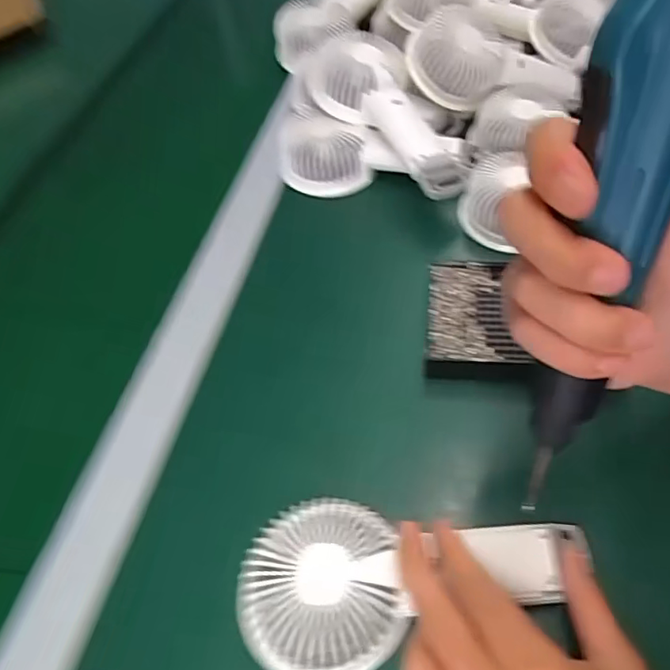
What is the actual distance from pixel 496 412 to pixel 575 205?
289 millimetres

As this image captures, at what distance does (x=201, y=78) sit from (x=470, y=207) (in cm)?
49.9

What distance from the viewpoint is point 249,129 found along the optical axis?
0.817 m

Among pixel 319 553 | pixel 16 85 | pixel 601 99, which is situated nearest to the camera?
pixel 601 99

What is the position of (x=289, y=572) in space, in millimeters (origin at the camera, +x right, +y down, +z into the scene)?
(-20, 118, 282)

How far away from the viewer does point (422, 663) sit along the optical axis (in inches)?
9.98

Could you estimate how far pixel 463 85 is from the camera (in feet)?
1.571

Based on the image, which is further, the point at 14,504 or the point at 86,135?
the point at 86,135

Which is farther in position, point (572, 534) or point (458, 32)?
point (458, 32)

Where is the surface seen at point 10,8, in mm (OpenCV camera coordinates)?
(-374, -387, 708)

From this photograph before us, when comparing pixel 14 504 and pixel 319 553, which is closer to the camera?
pixel 319 553

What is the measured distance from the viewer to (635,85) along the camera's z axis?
0.149 metres

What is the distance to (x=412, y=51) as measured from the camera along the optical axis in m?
0.510

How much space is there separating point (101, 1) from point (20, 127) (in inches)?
7.49

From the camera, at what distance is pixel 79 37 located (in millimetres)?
732

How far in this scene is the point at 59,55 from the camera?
0.740 meters

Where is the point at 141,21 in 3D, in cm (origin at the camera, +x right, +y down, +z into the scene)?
(-24.1, -40.3, 74.2)

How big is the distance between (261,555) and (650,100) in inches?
10.36

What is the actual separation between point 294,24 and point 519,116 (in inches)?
10.65

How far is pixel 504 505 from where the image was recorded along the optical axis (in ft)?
1.200

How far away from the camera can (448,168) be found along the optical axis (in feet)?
1.442

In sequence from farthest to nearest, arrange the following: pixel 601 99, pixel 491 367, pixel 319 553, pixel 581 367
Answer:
pixel 491 367 > pixel 319 553 > pixel 581 367 > pixel 601 99

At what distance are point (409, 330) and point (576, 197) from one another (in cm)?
30.7
